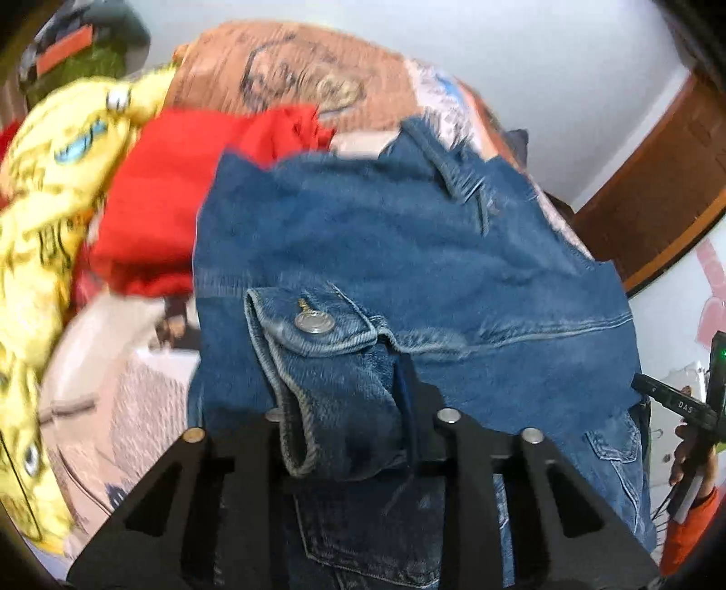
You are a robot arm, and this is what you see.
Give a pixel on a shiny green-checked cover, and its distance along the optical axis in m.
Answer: I can't spot any shiny green-checked cover.
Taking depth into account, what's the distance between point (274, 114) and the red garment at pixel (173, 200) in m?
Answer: 0.148 m
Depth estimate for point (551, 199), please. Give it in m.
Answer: 1.656 m, roughly.
